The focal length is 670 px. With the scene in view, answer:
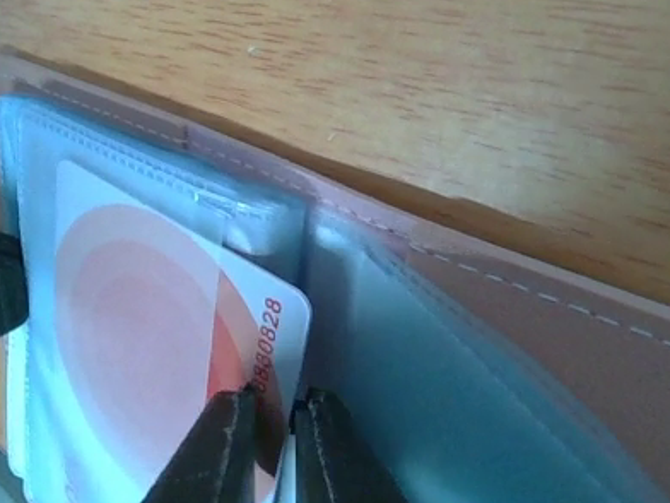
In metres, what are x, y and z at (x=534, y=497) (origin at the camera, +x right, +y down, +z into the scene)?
(0.024, 0.029, 0.087)

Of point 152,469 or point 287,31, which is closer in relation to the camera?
point 287,31

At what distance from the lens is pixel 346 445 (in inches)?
3.05

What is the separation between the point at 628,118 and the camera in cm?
6.8

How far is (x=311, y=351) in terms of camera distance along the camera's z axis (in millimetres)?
100

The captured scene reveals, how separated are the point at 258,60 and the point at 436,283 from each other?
0.126 ft

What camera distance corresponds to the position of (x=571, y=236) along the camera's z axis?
0.246 ft

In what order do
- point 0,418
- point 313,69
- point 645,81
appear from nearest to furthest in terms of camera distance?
point 645,81
point 313,69
point 0,418

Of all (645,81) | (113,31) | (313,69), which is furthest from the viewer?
(113,31)

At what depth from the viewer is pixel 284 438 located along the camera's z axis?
3.78 inches

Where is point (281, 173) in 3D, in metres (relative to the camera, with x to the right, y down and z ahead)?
(-0.008, -0.011, 0.094)

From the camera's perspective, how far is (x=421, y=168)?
0.083 metres

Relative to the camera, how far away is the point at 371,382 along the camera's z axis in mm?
95

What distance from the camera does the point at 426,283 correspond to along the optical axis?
8.7 cm

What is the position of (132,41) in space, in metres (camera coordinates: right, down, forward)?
(-0.033, -0.034, 0.106)

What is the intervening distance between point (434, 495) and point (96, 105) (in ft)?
0.276

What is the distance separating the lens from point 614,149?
6.9 centimetres

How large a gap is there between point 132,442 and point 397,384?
0.054 metres

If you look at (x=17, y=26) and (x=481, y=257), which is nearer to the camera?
(x=481, y=257)

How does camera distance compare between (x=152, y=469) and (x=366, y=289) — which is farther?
(x=152, y=469)

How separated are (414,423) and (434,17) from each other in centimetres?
5.2

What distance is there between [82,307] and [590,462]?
8.4 centimetres
